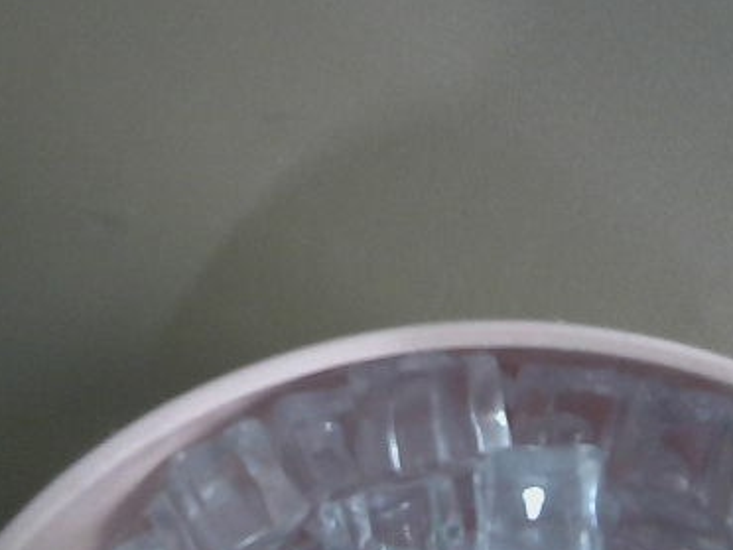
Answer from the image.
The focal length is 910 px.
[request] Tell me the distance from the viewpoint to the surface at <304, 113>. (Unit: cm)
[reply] About 22.6 cm from the camera.
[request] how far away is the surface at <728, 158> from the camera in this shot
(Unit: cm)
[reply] I'd say 21.8 cm.
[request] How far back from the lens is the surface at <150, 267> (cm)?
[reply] It's 23.2 cm away.
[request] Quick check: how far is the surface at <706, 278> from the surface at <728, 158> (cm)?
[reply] approx 3.0 cm
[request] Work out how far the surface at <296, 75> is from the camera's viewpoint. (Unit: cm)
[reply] Depth: 22.5 cm.
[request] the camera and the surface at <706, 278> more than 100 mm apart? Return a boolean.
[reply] true
